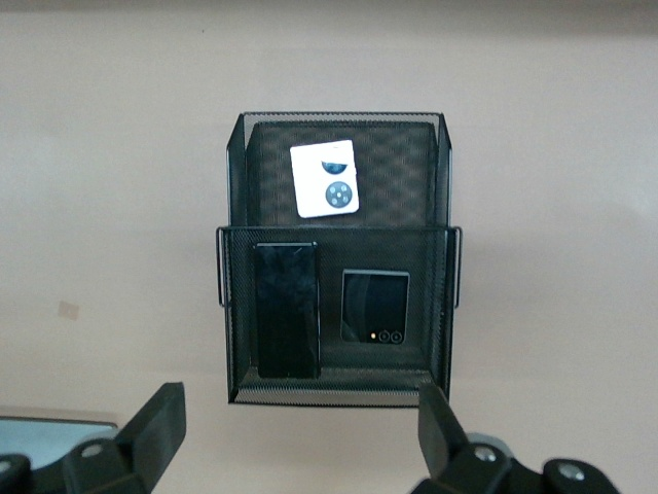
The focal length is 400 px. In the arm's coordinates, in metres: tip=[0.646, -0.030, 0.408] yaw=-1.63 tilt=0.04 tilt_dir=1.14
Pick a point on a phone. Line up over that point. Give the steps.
Phone: pixel (286, 273)
Spot straight below the gripper: (329, 275)
Error right in the picture ≈ -0.047 m
Error up in the picture ≈ 0.005 m
Picture right, in the arm's axes = (cos(yaw), sin(yaw)) = (cos(-1.63), sin(-1.63)) = (-0.059, -0.998)
Picture up, in the arm's axes = (-sin(yaw), cos(yaw)) = (0.998, -0.059)
Move = error right · picture right + error up · picture up = -0.047 · (-0.059, -0.998) + 0.005 · (0.998, -0.059) = (0.008, 0.047) m
New position = tip + move = (0.646, -0.030) + (0.008, 0.047) = (0.654, 0.017) m
Length of the move = √(0.008² + 0.047²) = 0.048 m
Lined up before moving (within 0.02 m)? 0.048 ≥ 0.02, so no
